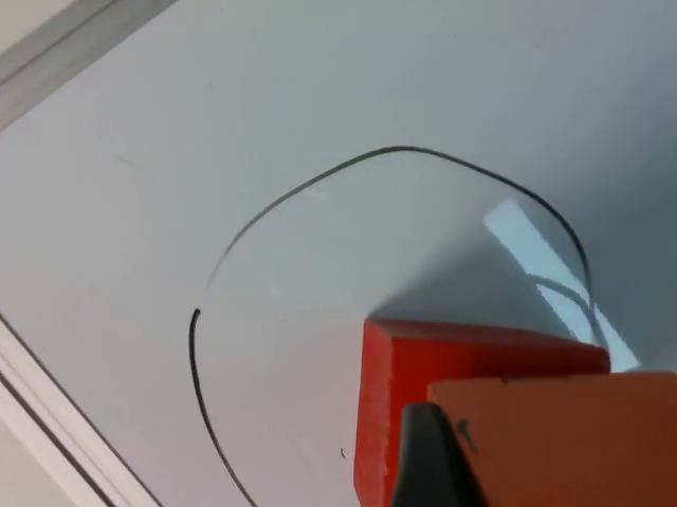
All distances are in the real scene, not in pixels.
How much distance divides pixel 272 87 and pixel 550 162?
0.092 meters

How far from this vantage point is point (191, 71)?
20.0 cm

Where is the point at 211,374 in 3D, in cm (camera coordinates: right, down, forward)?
(-3.9, 3.3, 19.6)

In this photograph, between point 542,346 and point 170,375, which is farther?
point 170,375

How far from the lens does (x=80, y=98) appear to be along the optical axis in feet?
0.647

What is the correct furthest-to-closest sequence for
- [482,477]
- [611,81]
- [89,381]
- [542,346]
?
[611,81]
[89,381]
[542,346]
[482,477]

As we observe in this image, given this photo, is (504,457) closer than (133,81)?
Yes

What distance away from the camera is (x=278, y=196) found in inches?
7.89

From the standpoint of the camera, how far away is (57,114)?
19.6 cm

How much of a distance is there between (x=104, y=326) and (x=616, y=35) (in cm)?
18.7

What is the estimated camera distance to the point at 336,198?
20.2 centimetres

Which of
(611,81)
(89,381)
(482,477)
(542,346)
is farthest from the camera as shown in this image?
(611,81)

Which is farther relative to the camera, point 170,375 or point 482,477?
point 170,375

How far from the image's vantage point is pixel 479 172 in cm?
20.7

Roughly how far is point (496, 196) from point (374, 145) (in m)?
0.042

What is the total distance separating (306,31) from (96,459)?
14.5cm

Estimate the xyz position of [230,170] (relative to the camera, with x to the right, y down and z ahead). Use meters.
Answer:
(-0.034, -0.029, 0.200)

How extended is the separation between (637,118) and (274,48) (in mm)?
119

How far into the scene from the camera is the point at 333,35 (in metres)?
0.205

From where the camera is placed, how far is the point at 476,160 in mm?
207

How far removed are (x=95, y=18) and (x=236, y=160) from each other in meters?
0.060

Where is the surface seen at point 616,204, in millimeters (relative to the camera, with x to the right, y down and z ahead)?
(88, -20, 211)

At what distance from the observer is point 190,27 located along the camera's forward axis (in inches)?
7.93
